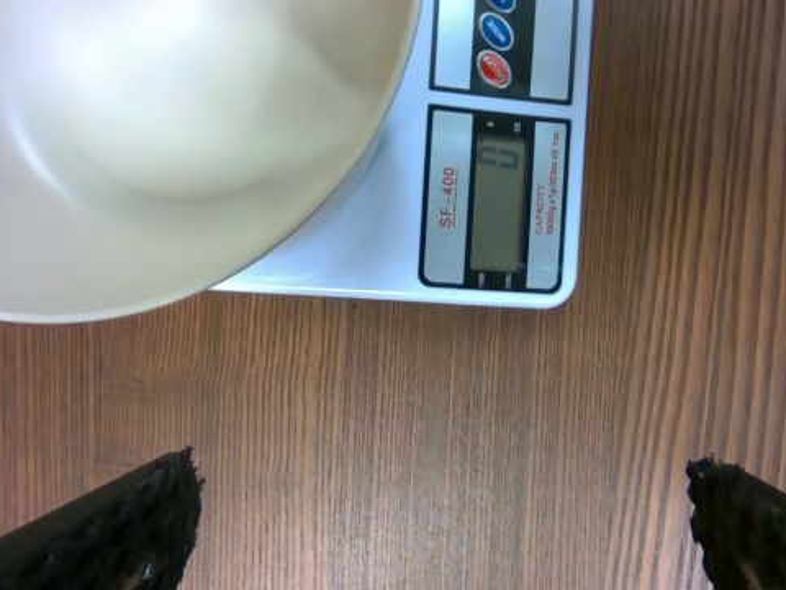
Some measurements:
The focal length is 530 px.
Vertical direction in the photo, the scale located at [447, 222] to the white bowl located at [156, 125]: up.
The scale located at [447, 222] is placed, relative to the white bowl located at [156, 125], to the right in this shot.
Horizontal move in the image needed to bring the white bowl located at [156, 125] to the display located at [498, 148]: right.
